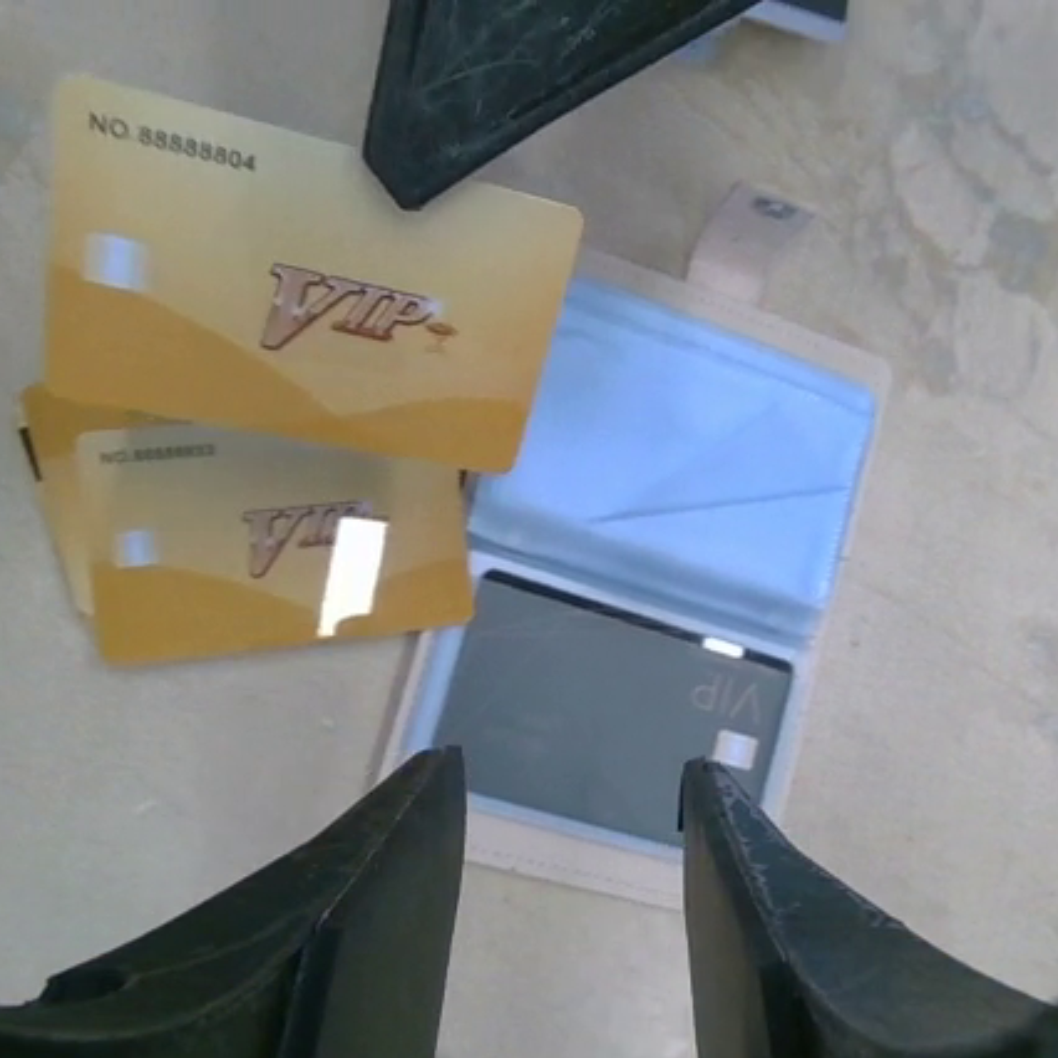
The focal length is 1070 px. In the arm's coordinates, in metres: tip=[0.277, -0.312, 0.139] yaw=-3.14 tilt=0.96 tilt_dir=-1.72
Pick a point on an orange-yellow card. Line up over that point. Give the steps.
Orange-yellow card: at (321, 316)
Spot straight below the gripper: (489, 749)
Gap right in the image ≈ -0.039 m
Gap up in the image ≈ 0.077 m
Image right, in the arm's axes = (cos(yaw), sin(yaw)) = (cos(-3.14), sin(-3.14)) = (-1.000, -0.002)
Image up, in the arm's axes = (-sin(yaw), cos(yaw)) = (0.002, -1.000)
Move = gap right * image right + gap up * image up = -0.039 * (-1.000, -0.002) + 0.077 * (0.002, -1.000) = (0.039, -0.077) m
New position = tip + move = (0.277, -0.312) + (0.039, -0.077) = (0.316, -0.389) m
Distance to move = sqrt(0.039^2 + (-0.077)^2) = 0.086 m
Lined up to begin with (within 0.02 m)? 0.086 >= 0.02, so no
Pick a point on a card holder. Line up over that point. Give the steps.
Card holder: at (659, 532)
Spot straight below the gripper: (489, 749)
Gap right in the image ≈ 0.042 m
Gap up in the image ≈ 0.055 m
Image right, in the arm's axes = (cos(yaw), sin(yaw)) = (cos(-3.14), sin(-3.14)) = (-1.000, -0.002)
Image up, in the arm's axes = (-sin(yaw), cos(yaw)) = (0.002, -1.000)
Move = gap right * image right + gap up * image up = 0.042 * (-1.000, -0.002) + 0.055 * (0.002, -1.000) = (-0.042, -0.055) m
New position = tip + move = (0.277, -0.312) + (-0.042, -0.055) = (0.235, -0.367) m
Distance to move = sqrt((-0.042)^2 + (-0.055)^2) = 0.069 m
Lined up to begin with (within 0.02 m)? 0.069 >= 0.02, so no
